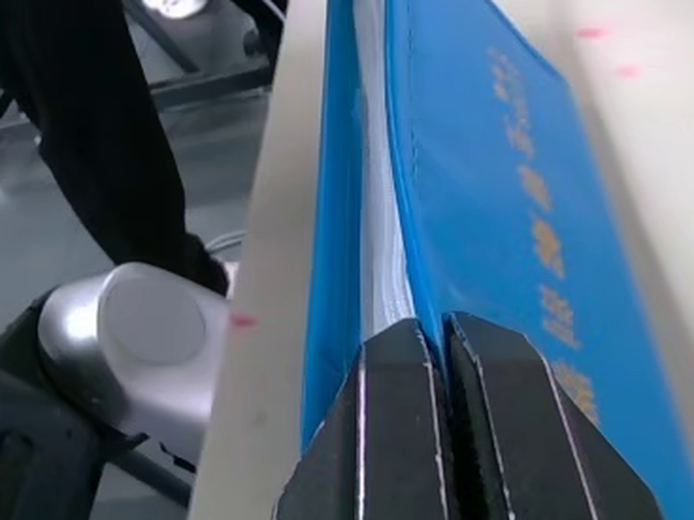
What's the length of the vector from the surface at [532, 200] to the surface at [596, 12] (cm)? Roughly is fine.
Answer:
Just about 15 centimetres.
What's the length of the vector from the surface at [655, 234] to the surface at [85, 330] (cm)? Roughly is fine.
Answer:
Just about 27 centimetres.
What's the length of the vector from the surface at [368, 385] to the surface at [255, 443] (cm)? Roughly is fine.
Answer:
Just about 11 centimetres.
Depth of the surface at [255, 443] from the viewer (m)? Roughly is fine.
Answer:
0.18 metres.
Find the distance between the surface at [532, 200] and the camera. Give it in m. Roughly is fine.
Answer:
About 0.17 metres.
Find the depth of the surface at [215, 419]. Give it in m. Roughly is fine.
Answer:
The camera is 0.19 metres from the surface at [215, 419].
